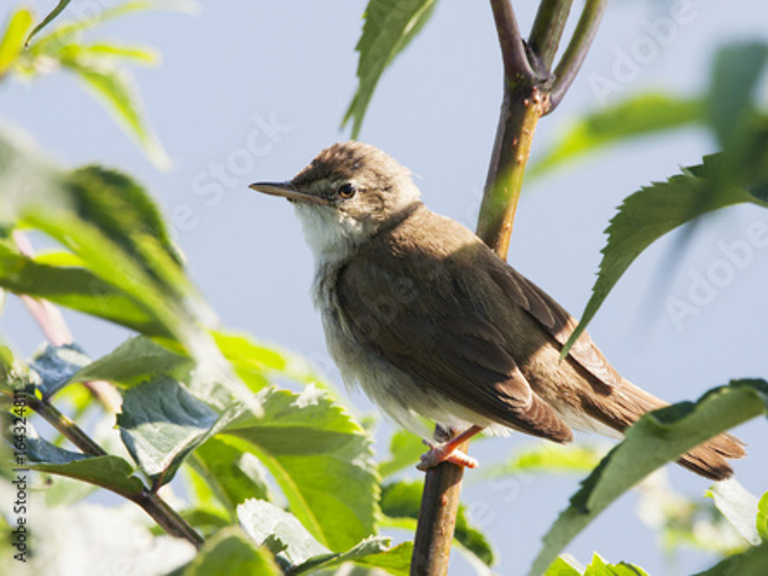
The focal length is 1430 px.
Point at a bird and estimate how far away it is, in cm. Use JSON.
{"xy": [450, 319], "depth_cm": 31.6}
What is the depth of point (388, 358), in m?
0.328
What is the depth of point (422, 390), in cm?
32.5
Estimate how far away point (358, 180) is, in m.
0.371
